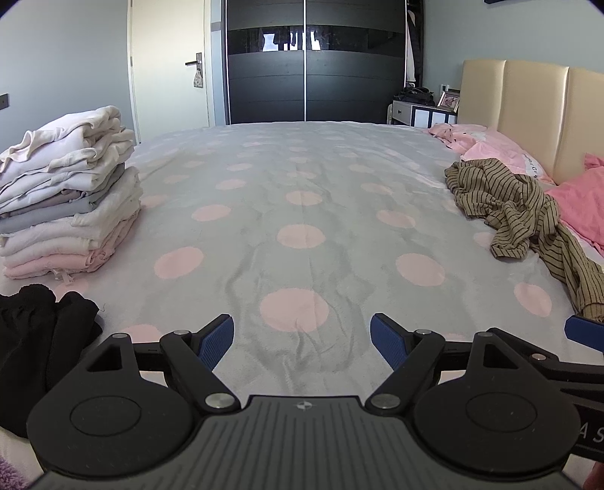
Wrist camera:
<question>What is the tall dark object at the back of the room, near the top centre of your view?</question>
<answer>It is a dark wardrobe with glossy bands across its doors.</answer>
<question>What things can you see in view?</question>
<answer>Bed, folded fabric stack, black cloth, striped cloth, pink fabric, headboard, door, wardrobe, gripper.</answer>
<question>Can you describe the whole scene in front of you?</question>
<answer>I'm looking across a bed with a pale grey cover patterned with pink dots, with folded fabric stacked on the left and loose cloths lying on the right. Behind the bed are a white door and a dark wardrobe, and a padded cream headboard stands on the right. My black gripper with blue pads is at the bottom of the view.</answer>
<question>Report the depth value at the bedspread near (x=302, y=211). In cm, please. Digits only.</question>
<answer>47.7</answer>
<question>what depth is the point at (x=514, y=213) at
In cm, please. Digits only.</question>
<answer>40.4</answer>
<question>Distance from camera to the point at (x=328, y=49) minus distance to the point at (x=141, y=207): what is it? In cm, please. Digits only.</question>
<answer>145.3</answer>
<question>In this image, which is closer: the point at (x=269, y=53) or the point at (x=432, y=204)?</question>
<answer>point at (x=432, y=204)</answer>
